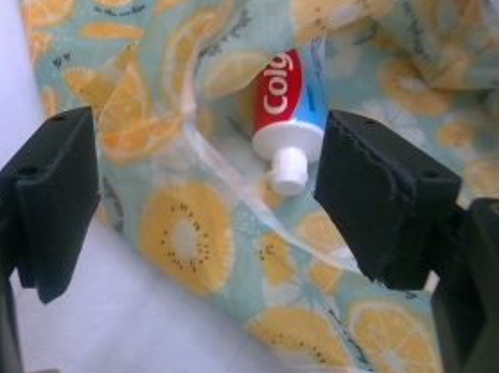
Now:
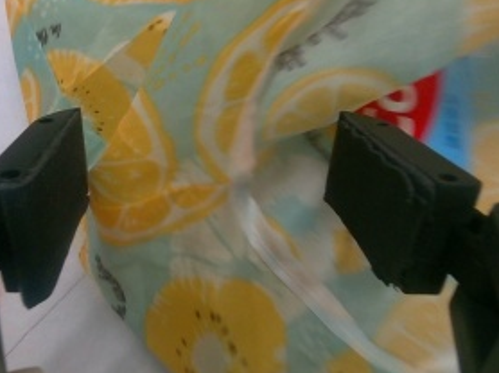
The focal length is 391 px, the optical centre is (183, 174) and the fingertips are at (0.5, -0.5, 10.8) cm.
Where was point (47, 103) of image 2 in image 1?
[62, 103]
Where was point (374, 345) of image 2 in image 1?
[290, 234]
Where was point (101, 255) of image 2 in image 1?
[107, 175]
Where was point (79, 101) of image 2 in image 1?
[84, 99]
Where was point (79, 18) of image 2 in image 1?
[82, 48]
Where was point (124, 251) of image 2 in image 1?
[122, 169]
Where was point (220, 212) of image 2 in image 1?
[179, 136]
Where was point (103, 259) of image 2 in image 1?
[108, 178]
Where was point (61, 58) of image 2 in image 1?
[71, 72]
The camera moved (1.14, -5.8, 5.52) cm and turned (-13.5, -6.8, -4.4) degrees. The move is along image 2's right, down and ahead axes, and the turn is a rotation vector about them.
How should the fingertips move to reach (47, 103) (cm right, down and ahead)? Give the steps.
Same point in image 1: (62, 103)
Lens distortion: small
Without the rotation = (62, 103) rotated by (13.5, 6.8, 4.4) degrees = (114, -3)
Shift in y = -3 - 103 = -106 px
Pixels from centre = -3 - 174 = -177 px
Depth = (focal length * move down - pixels from centre * move ahead) / shift = (391 * (-5.8) - (-177) * 5.52) / (-106) = (-2267.8 - (-977.04)) / (-106) = -1290.76 / (-106) = 12.2 cm
Right of the camera = (x - centre x) * depth / focal length = (47 - 183) * 12.2 / 391 = -4.2 cm
Down from the camera = (y - centre y) * depth / focal length = (103 - 174) * 12.2 / 391 = -2.2 cm
From the fingertips = (right, down, depth) - fingertips = (-4.2, -2.2, 12.2) - (0.5, -0.5, 10.8) = (-4.7, -1.7, 1.4) cm
Is that point where the fingertips would close? no
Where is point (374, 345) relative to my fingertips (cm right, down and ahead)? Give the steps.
Same point in image 1: (290, 234)
Lens distortion: small
Without the rotation = (290, 234) rotated by (13.5, 6.8, 4.4) degrees = (339, 152)
Shift in y = 152 - 345 = -193 px
Pixels from centre = 152 - 174 = -22 px
Depth = (focal length * move down - pixels from centre * move ahead) / shift = (391 * (-5.8) - (-22) * 5.52) / (-193) = (-2267.8 - (-121.44)) / (-193) = -2146.36 / (-193) = 11.1 cm
Right of the camera = (x - centre x) * depth / focal length = (374 - 183) * 11.1 / 391 = 5.4 cm
Down from the camera = (y - centre y) * depth / focal length = (345 - 174) * 11.1 / 391 = 4.9 cm
From the fingertips = (right, down, depth) - fingertips = (5.4, 4.9, 11.1) - (0.5, -0.5, 10.8) = (4.9, 5.4, 0.3) cm
Is that point where the fingertips would close? no
